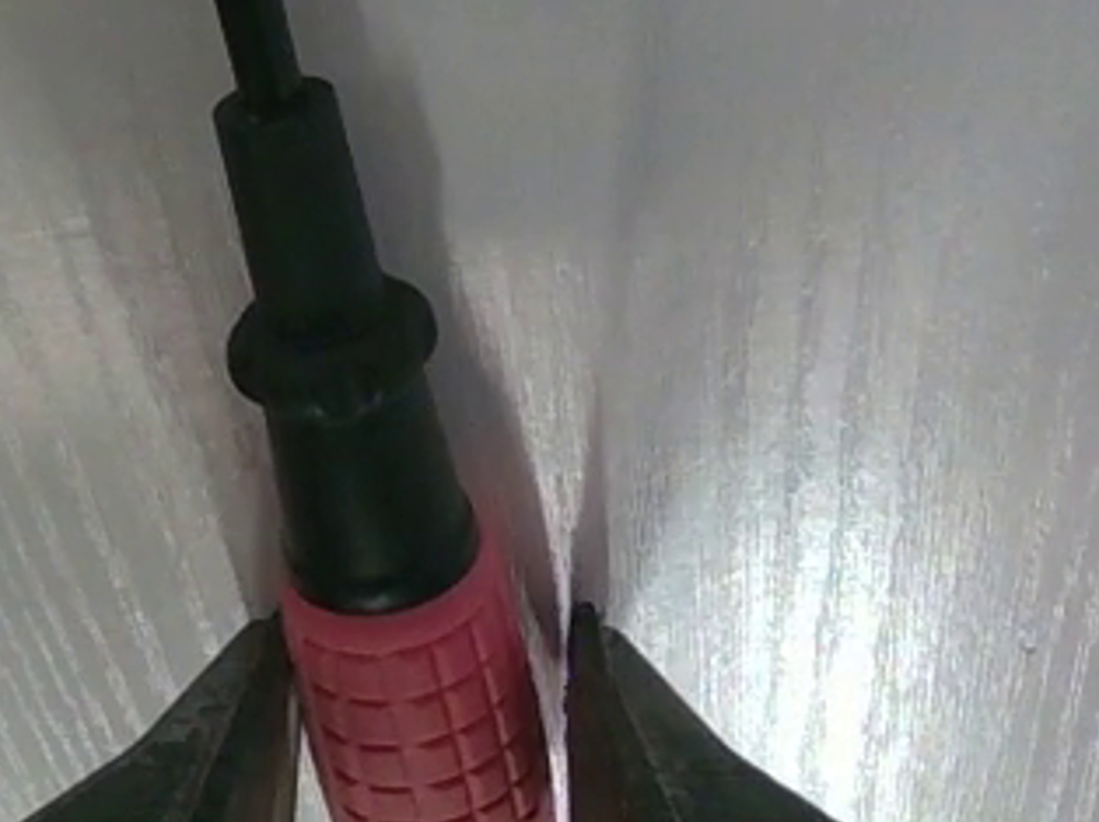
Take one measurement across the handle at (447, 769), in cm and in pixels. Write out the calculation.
Real size ≈ 2.1 cm
Edges: (326, 797), (544, 748)
Size in the image = sqrt((544 - 326)^2 + (797 - 748)^2) = 223 px
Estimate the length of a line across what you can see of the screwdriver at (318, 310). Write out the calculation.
Real size ≈ 1.4 cm
Edges: (231, 330), (415, 289)
Size in the image = sqrt((415 - 231)^2 + (330 - 289)^2) = 189 px
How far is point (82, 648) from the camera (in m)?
0.154
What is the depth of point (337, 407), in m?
0.114
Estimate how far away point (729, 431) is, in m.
0.132
